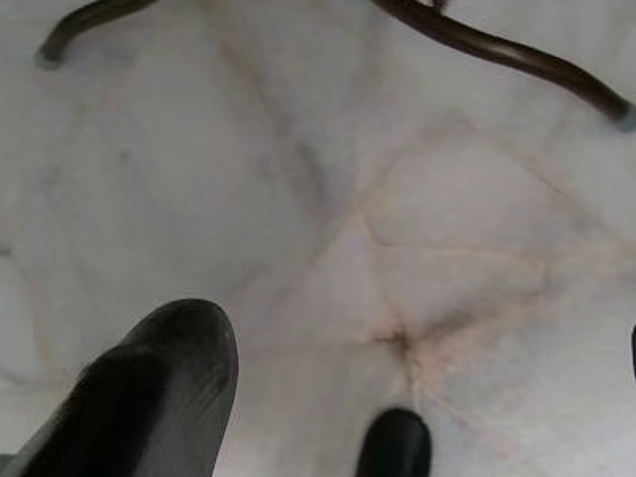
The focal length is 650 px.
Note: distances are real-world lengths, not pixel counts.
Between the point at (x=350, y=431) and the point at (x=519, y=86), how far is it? ~39.7 cm.
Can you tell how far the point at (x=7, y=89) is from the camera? ~84.5 cm.
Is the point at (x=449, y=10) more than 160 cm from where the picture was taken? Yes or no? No.
